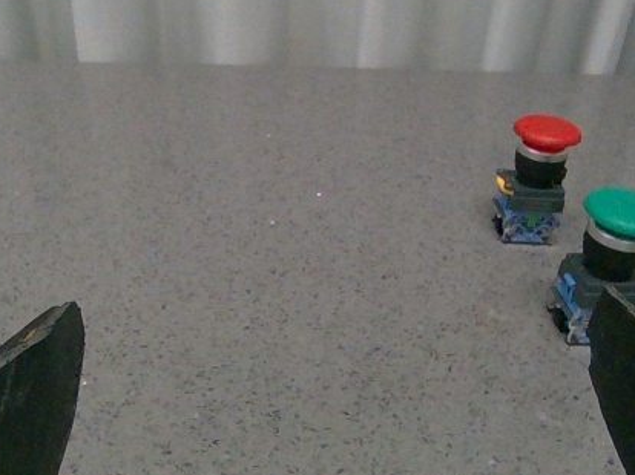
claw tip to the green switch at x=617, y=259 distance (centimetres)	23.9
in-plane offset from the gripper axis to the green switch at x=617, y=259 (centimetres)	right: 15.4 / down: 10.1
